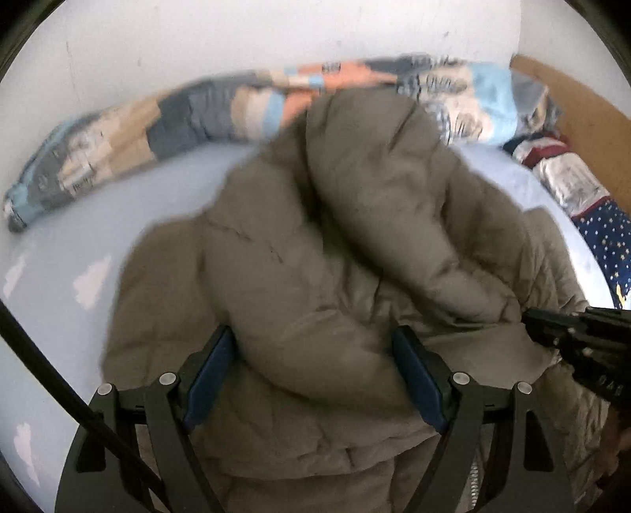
Question: I'd like the distance from the camera to point <282, 356>.
Answer: 3.5 in.

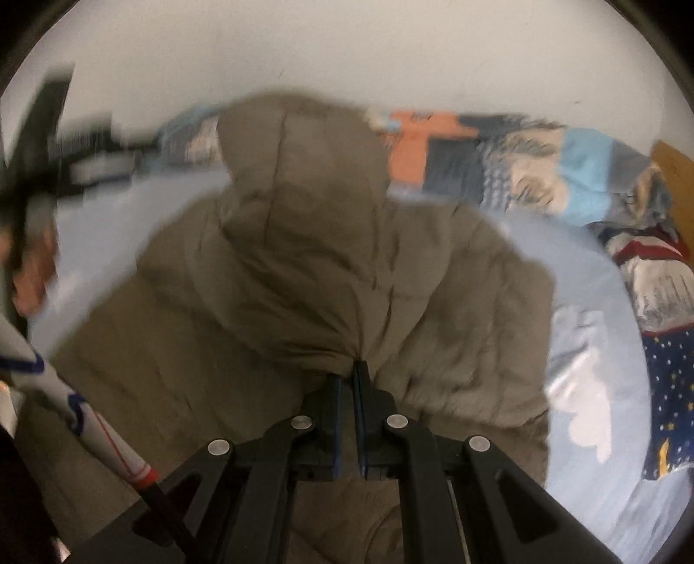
Question: I'd like the distance from the camera to point <371, 350>.
Answer: 6.6 in.

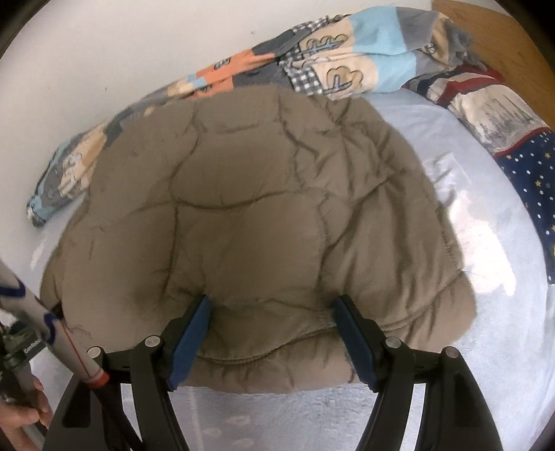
Question: I'd like the distance from the camera to point <300, 215>.
Answer: 5.3 in.

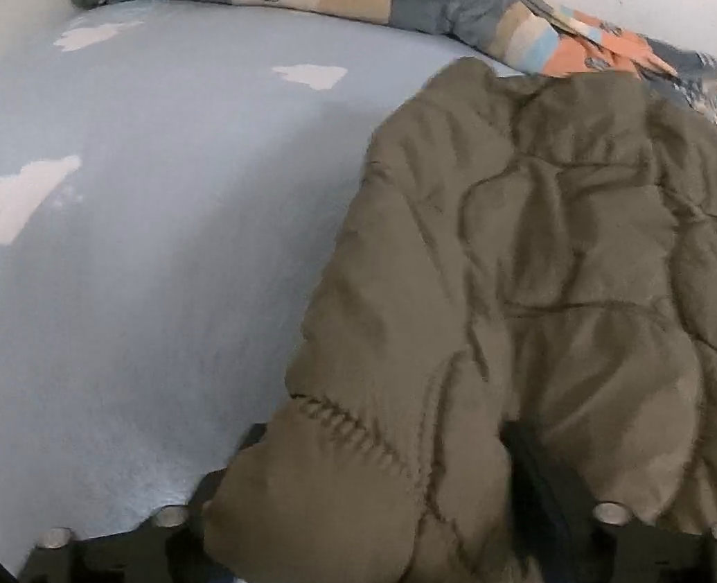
Question: I'd like the distance from the camera to point <43, 385>.
Answer: 6.2 in.

